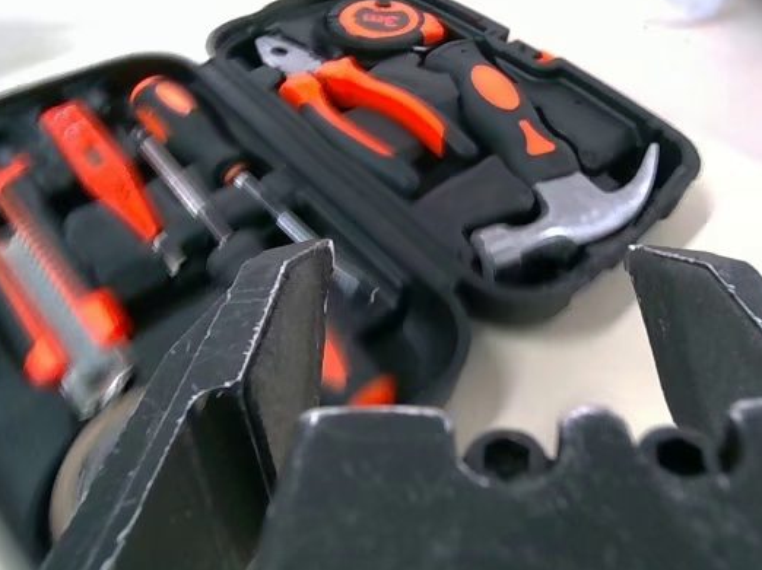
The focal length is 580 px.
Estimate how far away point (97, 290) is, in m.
0.201
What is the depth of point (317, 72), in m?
0.290
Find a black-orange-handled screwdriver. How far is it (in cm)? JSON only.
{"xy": [101, 165], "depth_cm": 23.9}
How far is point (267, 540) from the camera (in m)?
0.048
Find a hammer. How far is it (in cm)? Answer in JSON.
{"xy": [581, 213], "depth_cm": 23.5}
